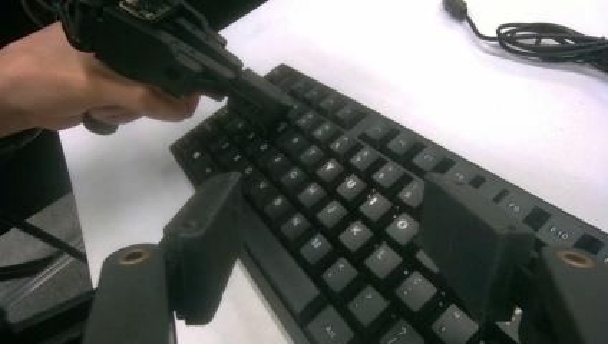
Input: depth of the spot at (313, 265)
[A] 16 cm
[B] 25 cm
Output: A
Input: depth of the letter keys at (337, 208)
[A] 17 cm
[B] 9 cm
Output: A
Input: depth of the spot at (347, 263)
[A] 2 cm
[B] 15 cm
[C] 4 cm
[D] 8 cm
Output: B
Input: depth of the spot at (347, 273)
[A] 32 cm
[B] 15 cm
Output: B
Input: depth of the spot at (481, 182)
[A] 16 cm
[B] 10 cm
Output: A
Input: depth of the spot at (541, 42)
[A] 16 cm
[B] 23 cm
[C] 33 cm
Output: B
